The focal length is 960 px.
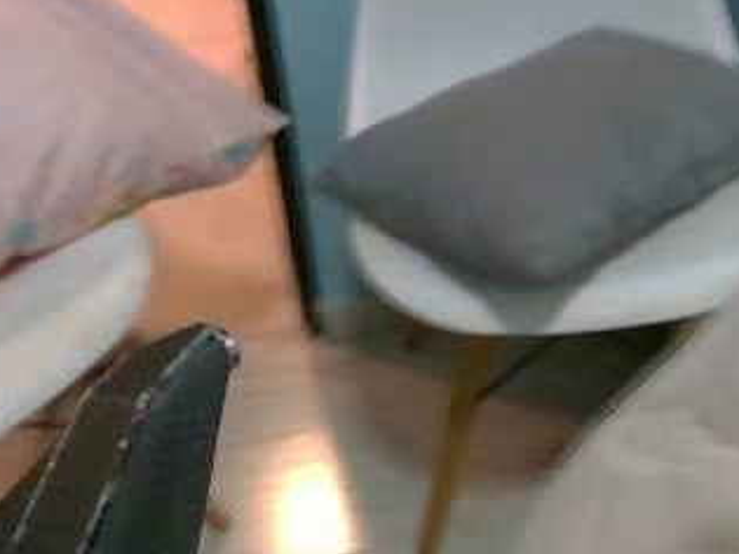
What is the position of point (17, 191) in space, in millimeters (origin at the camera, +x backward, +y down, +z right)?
(-840, -74, -299)

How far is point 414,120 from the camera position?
82.6cm

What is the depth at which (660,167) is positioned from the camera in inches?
30.40

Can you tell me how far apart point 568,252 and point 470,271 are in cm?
9.1

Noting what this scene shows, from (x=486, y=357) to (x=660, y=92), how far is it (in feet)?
0.944

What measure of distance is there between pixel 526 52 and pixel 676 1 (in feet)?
0.530

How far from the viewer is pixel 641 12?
36.39 inches

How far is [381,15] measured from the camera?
908 millimetres

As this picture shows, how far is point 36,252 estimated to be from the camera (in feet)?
2.882

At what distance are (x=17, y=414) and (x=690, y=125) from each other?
602 millimetres

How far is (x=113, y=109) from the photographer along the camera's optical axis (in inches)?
34.59

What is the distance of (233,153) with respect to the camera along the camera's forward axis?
3.085 ft

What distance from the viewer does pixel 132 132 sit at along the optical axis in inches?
34.73

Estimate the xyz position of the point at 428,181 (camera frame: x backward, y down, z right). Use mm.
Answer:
(-797, -80, 50)

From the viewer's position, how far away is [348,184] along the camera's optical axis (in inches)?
32.62

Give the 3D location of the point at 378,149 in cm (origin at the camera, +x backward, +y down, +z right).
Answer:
(-82.0, -11.0, 0.9)

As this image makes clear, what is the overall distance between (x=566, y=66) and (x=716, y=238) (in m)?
0.209
